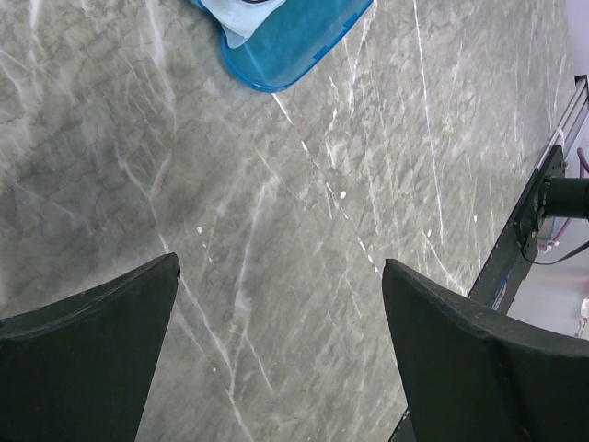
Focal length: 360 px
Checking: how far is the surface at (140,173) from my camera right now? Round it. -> 0.20 m
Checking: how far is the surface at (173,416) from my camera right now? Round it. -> 0.23 m
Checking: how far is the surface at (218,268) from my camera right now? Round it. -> 0.24 m
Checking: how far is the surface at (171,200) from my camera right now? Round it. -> 0.21 m
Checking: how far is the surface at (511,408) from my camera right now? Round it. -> 0.06 m
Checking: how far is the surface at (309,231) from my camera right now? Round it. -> 0.28 m
